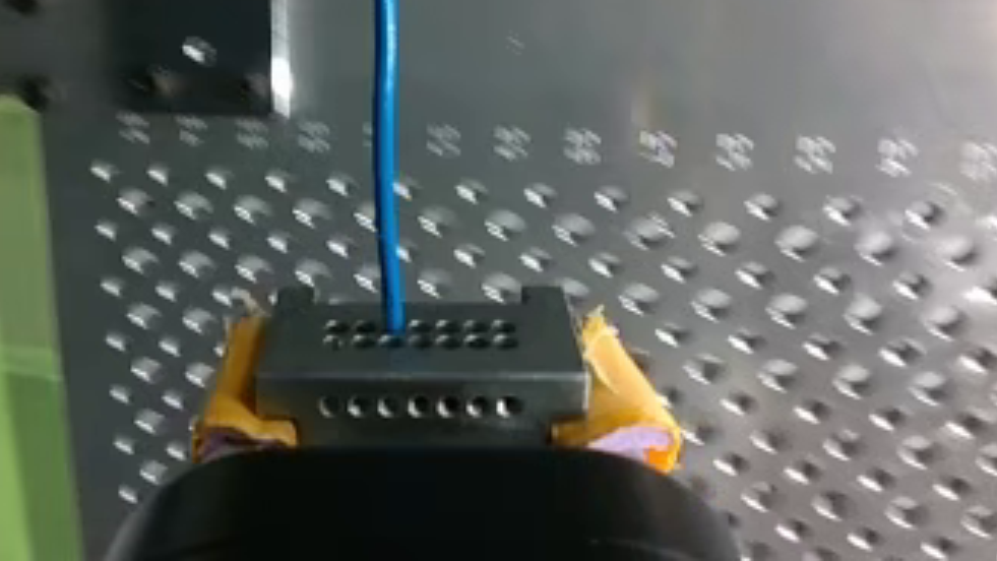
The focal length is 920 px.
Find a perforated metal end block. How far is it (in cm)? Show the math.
Location: (468, 382)
Endpoints: (257, 365), (583, 365)
Span in pixels = 583 - 257 = 326 px
Real span ~ 4.0 cm
Distance from the camera = focal length * real span / span in pixels = 920 * 4.0 / 326 = 11.3 cm
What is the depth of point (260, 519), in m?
0.08
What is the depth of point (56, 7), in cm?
28.3
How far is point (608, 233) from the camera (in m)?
0.26
